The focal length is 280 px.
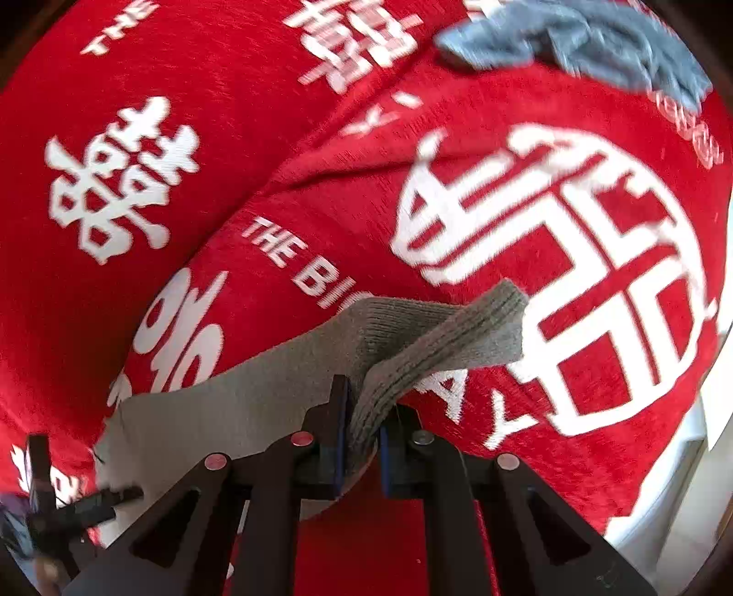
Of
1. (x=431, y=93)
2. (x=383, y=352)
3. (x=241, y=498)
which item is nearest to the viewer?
(x=241, y=498)

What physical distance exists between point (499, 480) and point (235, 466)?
74mm

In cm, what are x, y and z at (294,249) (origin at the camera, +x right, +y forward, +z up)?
(-6.3, 25.7, 5.9)

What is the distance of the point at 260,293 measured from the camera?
0.249 meters

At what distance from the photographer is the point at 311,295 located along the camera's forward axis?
0.744ft

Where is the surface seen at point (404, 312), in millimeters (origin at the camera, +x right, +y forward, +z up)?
(20, 131, 0)

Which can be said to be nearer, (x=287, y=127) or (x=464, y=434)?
(x=464, y=434)

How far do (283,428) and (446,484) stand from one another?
120mm

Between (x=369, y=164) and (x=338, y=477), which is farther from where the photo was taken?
(x=369, y=164)

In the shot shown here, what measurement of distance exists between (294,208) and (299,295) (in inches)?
4.52

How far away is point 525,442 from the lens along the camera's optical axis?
0.136m

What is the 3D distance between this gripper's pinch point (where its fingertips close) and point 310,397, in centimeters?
4.0

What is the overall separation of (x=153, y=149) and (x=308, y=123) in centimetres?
19.0

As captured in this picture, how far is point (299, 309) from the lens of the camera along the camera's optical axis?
0.225 metres

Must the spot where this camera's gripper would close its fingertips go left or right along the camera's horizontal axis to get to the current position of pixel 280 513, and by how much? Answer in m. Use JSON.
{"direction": "left", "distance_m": 0.020}

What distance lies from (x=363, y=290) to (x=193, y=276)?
0.783 feet

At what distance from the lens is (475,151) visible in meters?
0.202

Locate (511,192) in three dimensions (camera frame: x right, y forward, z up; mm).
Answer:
(117, 183, 92)

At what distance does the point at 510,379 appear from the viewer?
0.151m

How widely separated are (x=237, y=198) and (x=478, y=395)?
33.1 centimetres

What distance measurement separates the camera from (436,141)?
219 mm

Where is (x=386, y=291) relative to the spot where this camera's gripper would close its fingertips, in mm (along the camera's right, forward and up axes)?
(17, 76, 51)

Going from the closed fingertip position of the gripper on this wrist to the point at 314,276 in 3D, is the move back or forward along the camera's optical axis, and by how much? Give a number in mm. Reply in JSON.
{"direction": "forward", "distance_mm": 105}

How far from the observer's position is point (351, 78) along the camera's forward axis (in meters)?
0.271

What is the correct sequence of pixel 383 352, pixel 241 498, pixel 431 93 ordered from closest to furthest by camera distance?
pixel 241 498, pixel 383 352, pixel 431 93

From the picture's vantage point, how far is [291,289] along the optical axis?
0.238 metres

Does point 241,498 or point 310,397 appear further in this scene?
point 310,397
